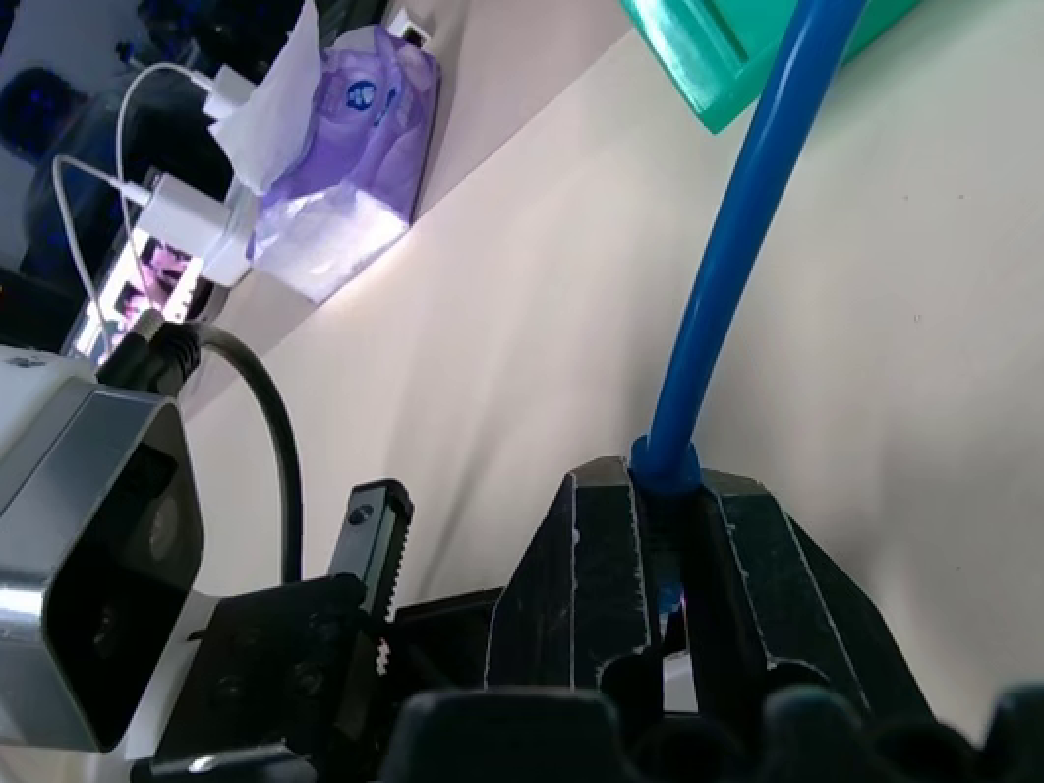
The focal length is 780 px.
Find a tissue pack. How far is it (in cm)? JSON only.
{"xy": [341, 205], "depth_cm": 36.6}
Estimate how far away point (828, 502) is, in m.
0.149
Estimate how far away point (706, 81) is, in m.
0.168
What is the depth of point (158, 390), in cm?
13.4
